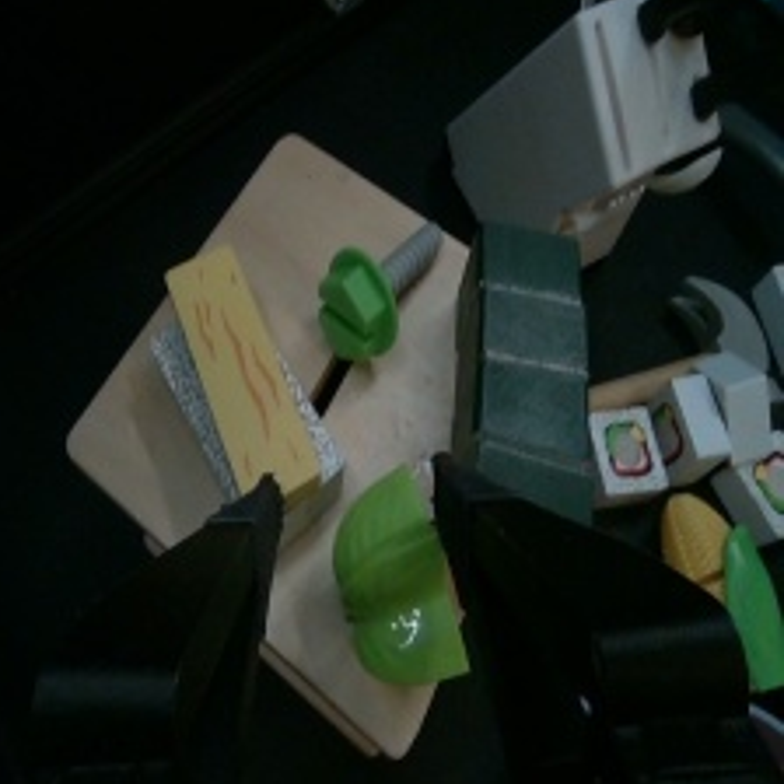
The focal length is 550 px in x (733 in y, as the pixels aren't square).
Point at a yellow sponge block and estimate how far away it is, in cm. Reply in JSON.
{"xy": [260, 421], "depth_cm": 17.8}
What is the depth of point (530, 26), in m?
0.452
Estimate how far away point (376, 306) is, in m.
0.201
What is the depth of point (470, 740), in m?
0.275
